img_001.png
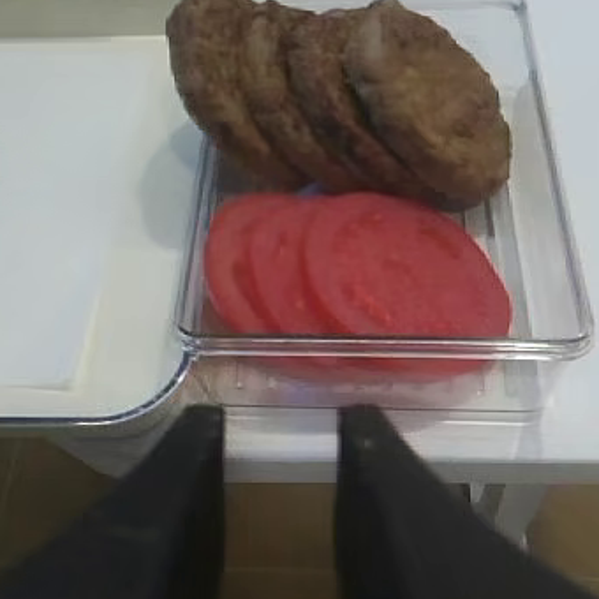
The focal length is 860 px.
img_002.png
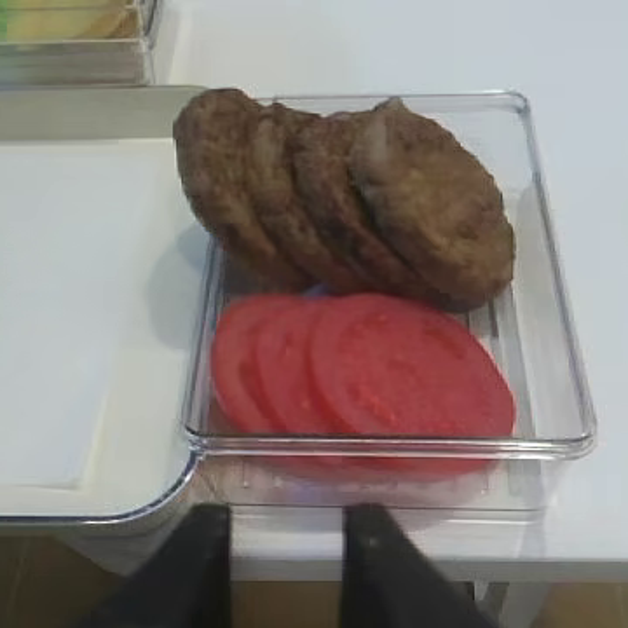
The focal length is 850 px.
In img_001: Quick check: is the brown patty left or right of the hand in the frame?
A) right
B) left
A
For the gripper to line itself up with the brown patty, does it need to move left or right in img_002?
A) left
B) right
B
